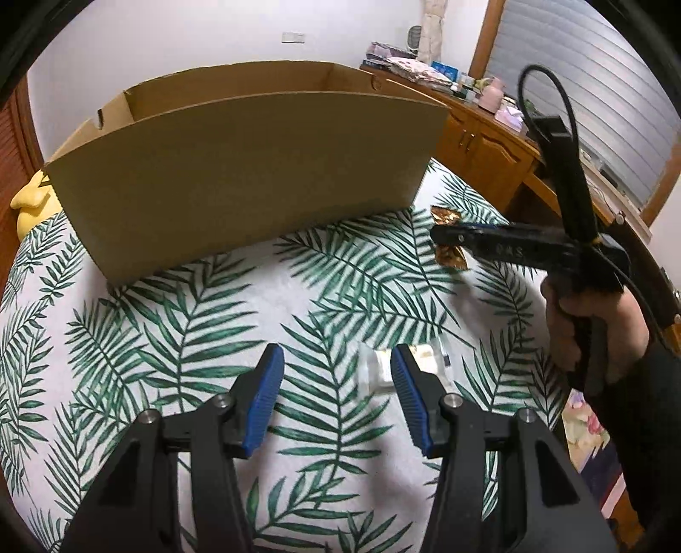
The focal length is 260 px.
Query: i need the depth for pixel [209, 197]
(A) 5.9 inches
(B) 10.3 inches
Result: A
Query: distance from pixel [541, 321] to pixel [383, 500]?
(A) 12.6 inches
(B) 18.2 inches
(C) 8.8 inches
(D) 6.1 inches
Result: C
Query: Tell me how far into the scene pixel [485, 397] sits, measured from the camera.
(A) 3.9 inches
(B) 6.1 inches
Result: B
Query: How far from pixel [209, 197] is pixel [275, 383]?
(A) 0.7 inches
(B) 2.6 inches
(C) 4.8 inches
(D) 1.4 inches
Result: C
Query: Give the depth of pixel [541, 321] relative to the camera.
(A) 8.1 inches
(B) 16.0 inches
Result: A
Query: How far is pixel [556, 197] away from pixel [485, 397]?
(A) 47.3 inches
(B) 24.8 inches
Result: A
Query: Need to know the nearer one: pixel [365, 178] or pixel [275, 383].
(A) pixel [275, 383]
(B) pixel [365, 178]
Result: A
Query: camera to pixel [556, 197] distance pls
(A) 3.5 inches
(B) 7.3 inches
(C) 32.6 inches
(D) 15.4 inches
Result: C
